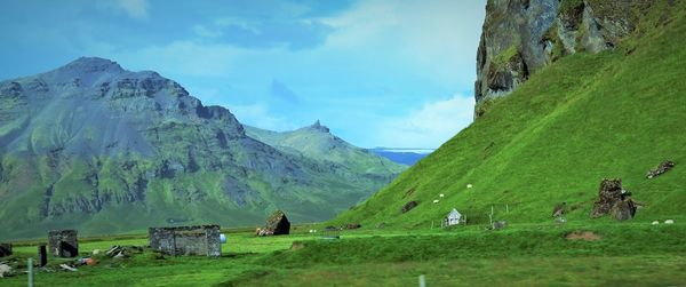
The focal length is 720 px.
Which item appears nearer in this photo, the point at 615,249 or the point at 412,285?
the point at 412,285

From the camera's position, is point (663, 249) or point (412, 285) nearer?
point (412, 285)

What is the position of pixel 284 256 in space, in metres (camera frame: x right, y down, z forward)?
(-5.95, 11.45, 72.50)

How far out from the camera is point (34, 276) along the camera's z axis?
67.9m

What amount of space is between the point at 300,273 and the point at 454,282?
15.8 m

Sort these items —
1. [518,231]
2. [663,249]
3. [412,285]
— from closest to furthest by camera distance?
1. [412,285]
2. [663,249]
3. [518,231]

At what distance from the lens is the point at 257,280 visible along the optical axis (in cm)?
5716

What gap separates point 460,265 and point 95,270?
37332 mm

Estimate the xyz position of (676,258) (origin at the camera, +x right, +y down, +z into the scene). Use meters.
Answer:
(24.85, 8.61, 53.47)

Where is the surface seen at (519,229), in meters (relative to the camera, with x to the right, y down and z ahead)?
(19.05, 9.25, 77.31)

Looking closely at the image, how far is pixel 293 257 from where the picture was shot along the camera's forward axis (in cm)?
7112

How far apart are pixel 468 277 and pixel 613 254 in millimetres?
15907

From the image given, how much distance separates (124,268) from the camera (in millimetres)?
74812

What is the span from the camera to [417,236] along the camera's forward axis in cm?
7575

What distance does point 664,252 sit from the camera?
58.3 m

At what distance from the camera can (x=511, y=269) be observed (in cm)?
5350

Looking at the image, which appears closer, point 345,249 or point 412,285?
point 412,285

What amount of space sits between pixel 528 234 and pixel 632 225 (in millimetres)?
9545

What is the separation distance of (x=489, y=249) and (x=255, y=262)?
23.8 meters

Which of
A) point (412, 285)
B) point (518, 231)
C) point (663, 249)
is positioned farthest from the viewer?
point (518, 231)

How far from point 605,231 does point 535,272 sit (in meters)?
18.0

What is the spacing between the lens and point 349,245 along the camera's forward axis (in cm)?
7312

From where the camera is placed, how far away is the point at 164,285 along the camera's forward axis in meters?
56.2
